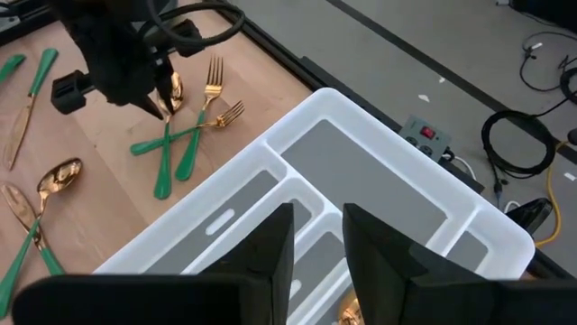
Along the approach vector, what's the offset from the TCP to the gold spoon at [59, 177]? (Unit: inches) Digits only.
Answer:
10.4
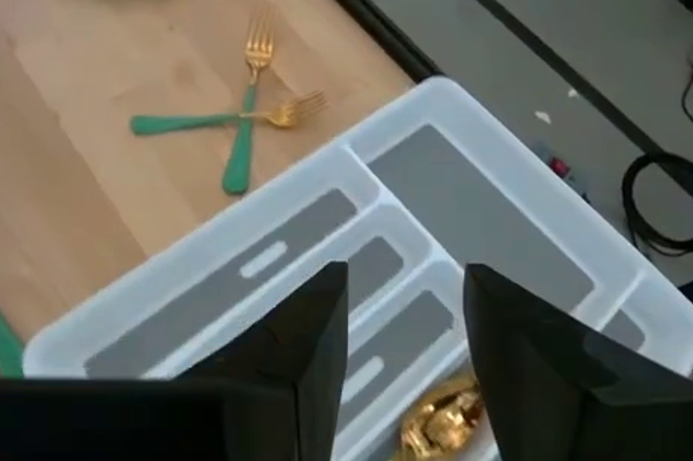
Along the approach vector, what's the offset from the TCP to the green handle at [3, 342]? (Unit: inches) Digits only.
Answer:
7.2
